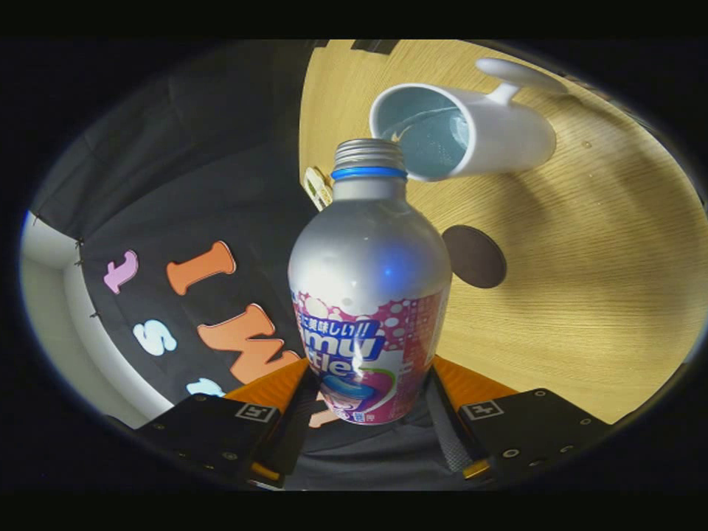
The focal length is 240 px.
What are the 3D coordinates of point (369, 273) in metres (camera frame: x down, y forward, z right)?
(0.003, 0.075, 0.005)

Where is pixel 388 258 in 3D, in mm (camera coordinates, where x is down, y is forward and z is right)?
(-3, 76, 11)

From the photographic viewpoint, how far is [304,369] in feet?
0.383

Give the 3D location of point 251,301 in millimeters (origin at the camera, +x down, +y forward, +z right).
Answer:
(114, 638, -294)

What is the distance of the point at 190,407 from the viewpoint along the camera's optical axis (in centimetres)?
6.2

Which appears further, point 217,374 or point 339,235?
point 217,374

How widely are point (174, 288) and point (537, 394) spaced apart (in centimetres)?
78.3

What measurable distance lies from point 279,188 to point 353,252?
2.207ft

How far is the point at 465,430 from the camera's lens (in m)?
0.057

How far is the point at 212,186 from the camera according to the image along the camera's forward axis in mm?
599

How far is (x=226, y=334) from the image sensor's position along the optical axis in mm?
611

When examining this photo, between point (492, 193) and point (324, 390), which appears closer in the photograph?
point (324, 390)

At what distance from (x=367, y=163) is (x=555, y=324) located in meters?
0.216

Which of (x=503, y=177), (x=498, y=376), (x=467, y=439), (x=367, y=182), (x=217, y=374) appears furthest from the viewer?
(x=217, y=374)

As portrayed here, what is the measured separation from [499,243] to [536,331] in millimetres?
112

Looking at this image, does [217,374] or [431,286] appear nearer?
[431,286]

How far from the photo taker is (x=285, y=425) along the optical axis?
71 millimetres

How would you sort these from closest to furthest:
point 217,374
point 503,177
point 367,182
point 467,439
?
1. point 467,439
2. point 367,182
3. point 503,177
4. point 217,374

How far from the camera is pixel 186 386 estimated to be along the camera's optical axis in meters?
0.548

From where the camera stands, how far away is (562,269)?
5.09 inches

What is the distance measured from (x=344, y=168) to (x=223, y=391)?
82.3cm

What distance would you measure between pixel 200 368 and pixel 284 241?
528 mm

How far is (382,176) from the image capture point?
0.083 meters
